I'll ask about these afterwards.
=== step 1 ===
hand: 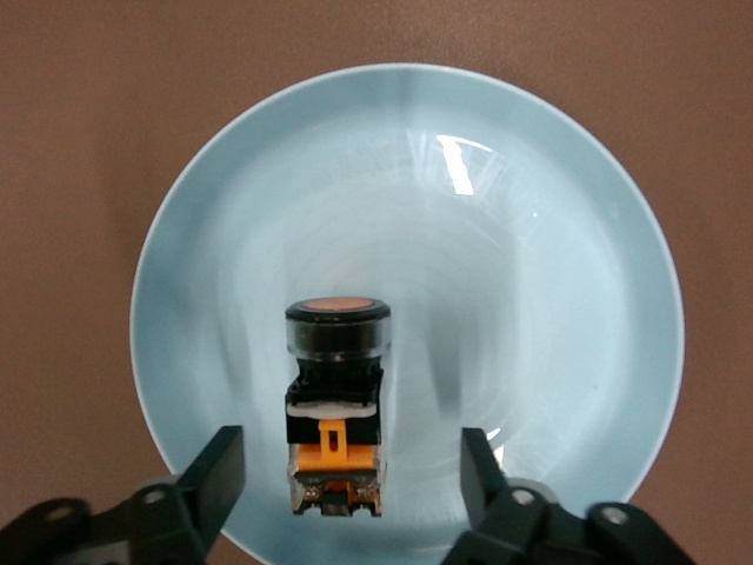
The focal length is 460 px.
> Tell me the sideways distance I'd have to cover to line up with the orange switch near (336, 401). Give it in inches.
Left: 0.1 inches
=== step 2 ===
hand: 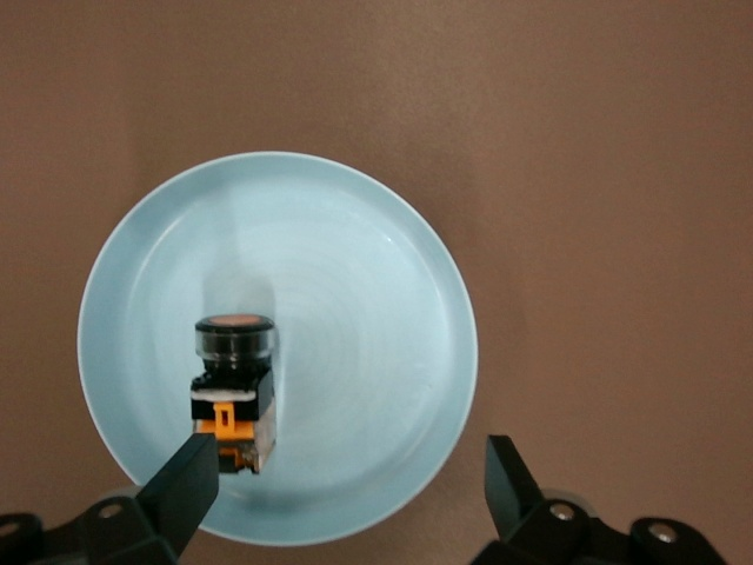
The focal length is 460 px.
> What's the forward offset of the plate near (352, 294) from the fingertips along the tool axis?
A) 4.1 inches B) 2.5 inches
B
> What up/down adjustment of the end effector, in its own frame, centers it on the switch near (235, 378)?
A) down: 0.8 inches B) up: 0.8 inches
B
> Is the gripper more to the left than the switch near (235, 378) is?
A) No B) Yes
A
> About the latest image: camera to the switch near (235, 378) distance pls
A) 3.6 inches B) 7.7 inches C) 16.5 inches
B
